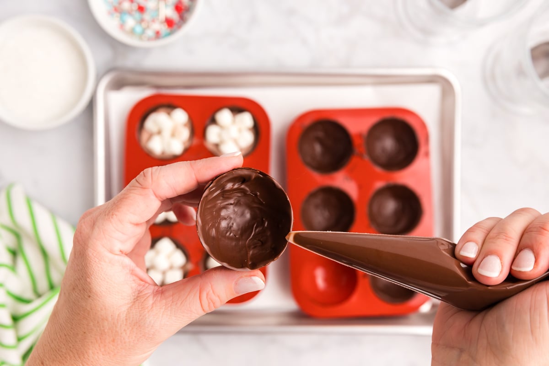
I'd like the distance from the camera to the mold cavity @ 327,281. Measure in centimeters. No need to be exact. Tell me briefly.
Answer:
The mold cavity @ 327,281 lies at roughly 70 cm from the camera.
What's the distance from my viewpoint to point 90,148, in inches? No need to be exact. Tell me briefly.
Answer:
From the viewpoint of this photo, point 90,148 is 28 in away.
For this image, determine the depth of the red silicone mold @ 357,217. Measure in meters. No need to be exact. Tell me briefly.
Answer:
In this image, the depth of the red silicone mold @ 357,217 is roughly 0.68 m.
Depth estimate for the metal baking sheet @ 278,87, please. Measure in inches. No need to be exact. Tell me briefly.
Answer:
The depth of the metal baking sheet @ 278,87 is 28 in.
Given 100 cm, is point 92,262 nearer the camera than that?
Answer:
yes
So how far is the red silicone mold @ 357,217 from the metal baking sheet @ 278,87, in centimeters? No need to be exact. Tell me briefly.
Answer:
Between the red silicone mold @ 357,217 and the metal baking sheet @ 278,87, the distance is 18 cm.
